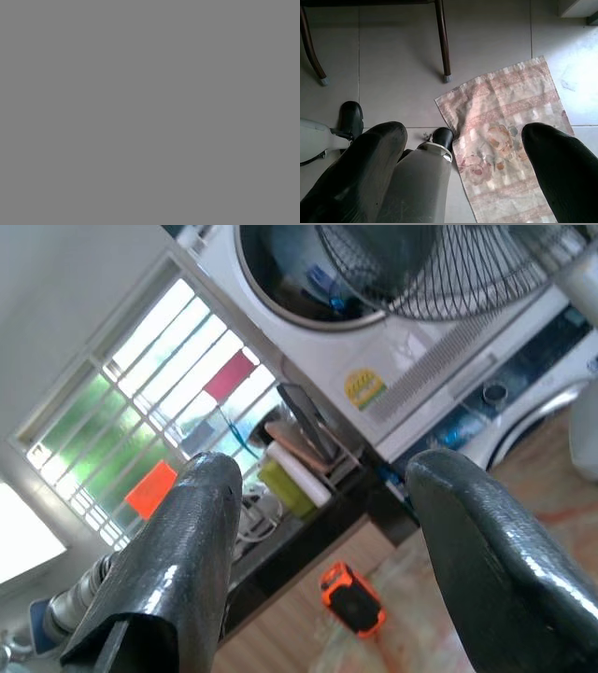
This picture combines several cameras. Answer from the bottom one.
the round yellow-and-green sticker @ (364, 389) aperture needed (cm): 8.7
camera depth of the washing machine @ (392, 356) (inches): 33.5
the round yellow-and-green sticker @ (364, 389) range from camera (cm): 87.3
